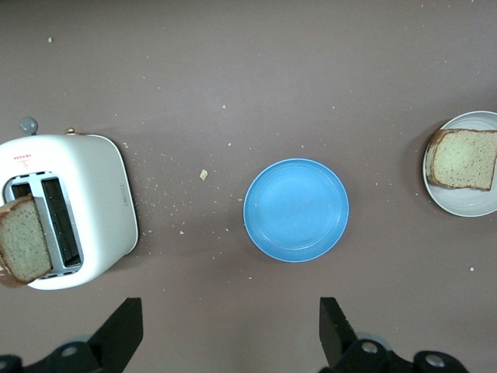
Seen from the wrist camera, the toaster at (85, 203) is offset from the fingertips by 22.1 centimetres to the left.
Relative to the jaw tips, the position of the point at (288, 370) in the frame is lower.
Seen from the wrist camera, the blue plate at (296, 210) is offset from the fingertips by 9.7 centimetres to the right.
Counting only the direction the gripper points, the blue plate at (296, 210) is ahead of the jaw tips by 41.8 centimetres.
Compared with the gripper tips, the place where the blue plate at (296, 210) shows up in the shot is higher.
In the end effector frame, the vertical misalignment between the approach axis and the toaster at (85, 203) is 2.1 centimetres up.
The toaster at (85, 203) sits 41.9 centimetres from the camera.
